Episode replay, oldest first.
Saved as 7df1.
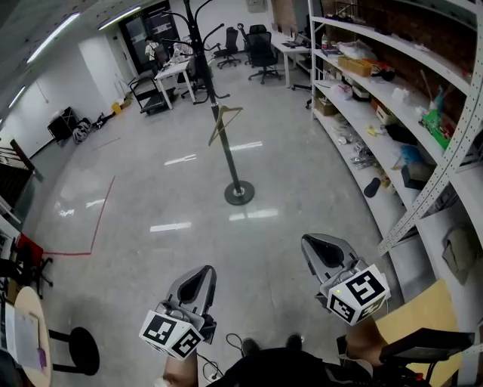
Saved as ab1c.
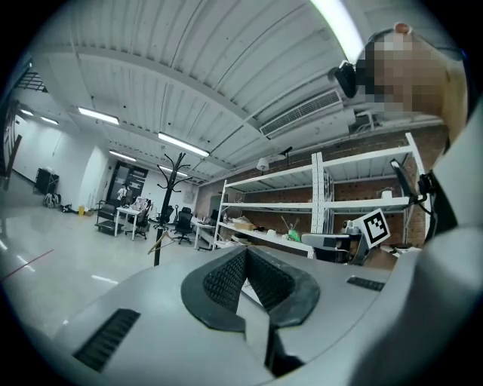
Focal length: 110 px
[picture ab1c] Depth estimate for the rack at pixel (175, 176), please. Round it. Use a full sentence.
The photo places the rack at pixel (175, 176) at a depth of 3 feet.
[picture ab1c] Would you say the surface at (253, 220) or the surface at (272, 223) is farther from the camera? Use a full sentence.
Given the surface at (253, 220) and the surface at (272, 223), the farther one from the lens is the surface at (253, 220).
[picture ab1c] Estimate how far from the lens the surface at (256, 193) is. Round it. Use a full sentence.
The camera is separated from the surface at (256, 193) by 9 feet.
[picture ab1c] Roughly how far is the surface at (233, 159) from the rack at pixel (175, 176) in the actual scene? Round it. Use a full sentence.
A straight line from the surface at (233, 159) to the rack at pixel (175, 176) would be 9 feet long.
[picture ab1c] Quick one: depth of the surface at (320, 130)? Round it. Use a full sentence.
The surface at (320, 130) lies at roughly 4 feet from the camera.
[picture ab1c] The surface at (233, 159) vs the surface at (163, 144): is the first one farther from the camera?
yes
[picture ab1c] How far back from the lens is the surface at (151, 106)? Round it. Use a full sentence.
The camera depth at the surface at (151, 106) is 5 feet.
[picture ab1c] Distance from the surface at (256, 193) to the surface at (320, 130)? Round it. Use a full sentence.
The real-world distance between the surface at (320, 130) and the surface at (256, 193) is approximately 6 feet.
